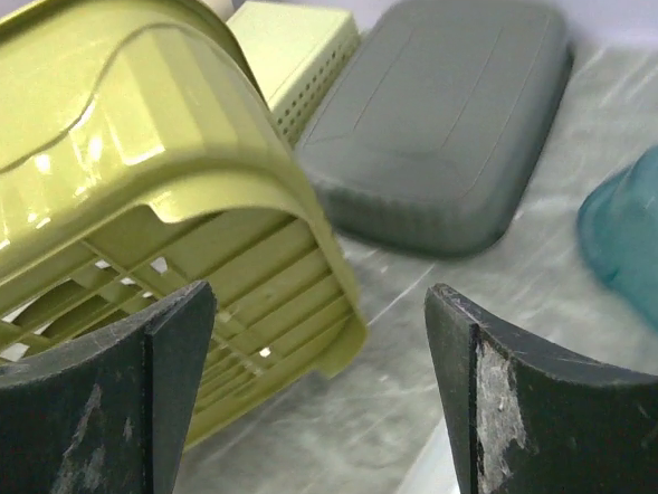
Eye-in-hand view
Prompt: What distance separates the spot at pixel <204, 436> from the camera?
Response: The spot at pixel <204, 436> is at a depth of 36 cm.

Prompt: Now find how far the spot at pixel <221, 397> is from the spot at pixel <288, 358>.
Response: The spot at pixel <221, 397> lies at a distance from the spot at pixel <288, 358> of about 6 cm.

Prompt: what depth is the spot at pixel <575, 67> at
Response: The estimated depth of the spot at pixel <575, 67> from the camera is 50 cm.

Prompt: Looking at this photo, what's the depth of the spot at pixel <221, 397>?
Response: Measured from the camera, the spot at pixel <221, 397> is 33 cm away.

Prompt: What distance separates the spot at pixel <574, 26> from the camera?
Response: The distance between the camera and the spot at pixel <574, 26> comes out to 51 cm.

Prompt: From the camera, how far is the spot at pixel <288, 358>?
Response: The spot at pixel <288, 358> lies at roughly 33 cm from the camera.

